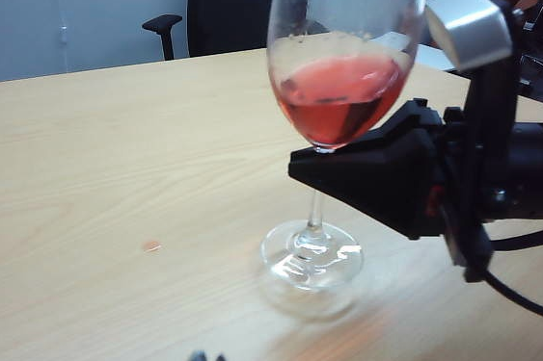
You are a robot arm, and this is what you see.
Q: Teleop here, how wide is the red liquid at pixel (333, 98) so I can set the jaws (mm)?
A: Roughly 59 mm.
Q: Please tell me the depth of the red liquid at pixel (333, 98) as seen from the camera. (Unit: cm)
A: That's 21.9 cm.
